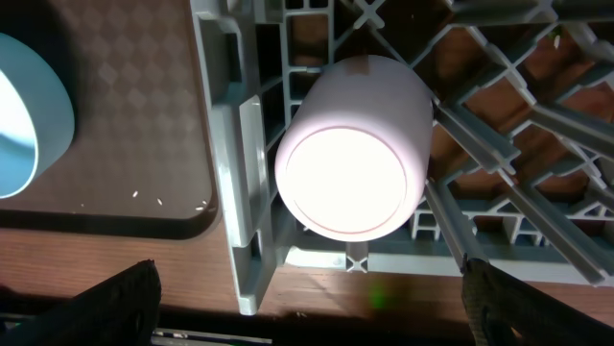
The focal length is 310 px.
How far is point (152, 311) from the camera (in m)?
0.092
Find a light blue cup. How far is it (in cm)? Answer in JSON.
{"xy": [36, 115], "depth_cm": 19.2}
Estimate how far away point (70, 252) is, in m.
0.306
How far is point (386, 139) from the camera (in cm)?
10.6
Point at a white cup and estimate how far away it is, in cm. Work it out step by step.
Position in the image: (355, 149)
Edge pixels: (286, 133), (427, 161)
Span in pixels = √((427 - 286)² + (161 - 133)²) = 144 px
True span ≈ 5.3 cm
Depth = focal length · true span / span in pixels = 310 · 5.3 / 144 = 11.4 cm
